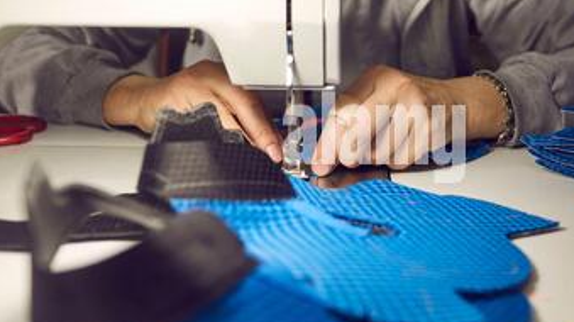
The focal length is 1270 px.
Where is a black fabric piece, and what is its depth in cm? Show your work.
Pixel: (132, 273)
Edges: (33, 258), (248, 273)
Size in pixels = sqrt((248 - 33)^2 + (273 - 258)^2) = 216 px
Real size ≈ 13.2 cm
Depth = focal length * real size / size in pixels = 1270 * 13.2 / 216 = 77.6 cm
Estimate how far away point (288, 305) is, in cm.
76.2
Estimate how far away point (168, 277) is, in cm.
76.3
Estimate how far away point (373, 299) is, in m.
0.775
